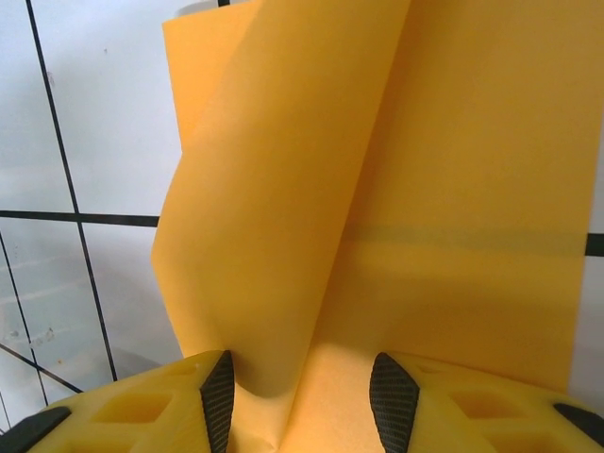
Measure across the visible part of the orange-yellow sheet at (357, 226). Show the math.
Real size ≈ 8.6 cm
Opposite edges: (159, 226), (586, 226)
Size in the image = 586 − 159 = 427 px
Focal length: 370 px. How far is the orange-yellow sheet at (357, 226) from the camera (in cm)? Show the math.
Distance = focal length × real size / size in the image = 370 × 8.6 / 427 = 7.5 cm
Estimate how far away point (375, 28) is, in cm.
6.4
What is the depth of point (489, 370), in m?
0.077
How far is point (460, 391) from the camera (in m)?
0.070
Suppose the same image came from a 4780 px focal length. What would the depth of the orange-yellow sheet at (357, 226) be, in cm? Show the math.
Distance = focal length × real size / size in the image = 4780 × 8.6 / 427 = 96.3 cm
